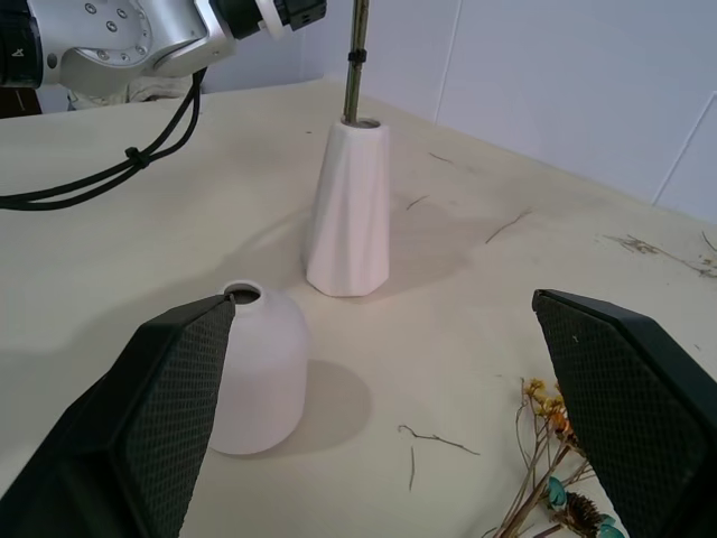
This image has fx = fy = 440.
Prompt: Point (308, 260): more than 30 in from the lens or not?
(A) No
(B) Yes
Response: A

Prompt: Which is closest to the camera between point (126, 43) and point (347, 365)?
(A) point (126, 43)
(B) point (347, 365)
Response: A

Prompt: Tell me: point (352, 444) or point (357, 266), which is nearer the camera?
(A) point (357, 266)
(B) point (352, 444)
Response: B

Prompt: Is point (589, 201) less than 60 in out from the lens?
(A) No
(B) Yes
Response: B

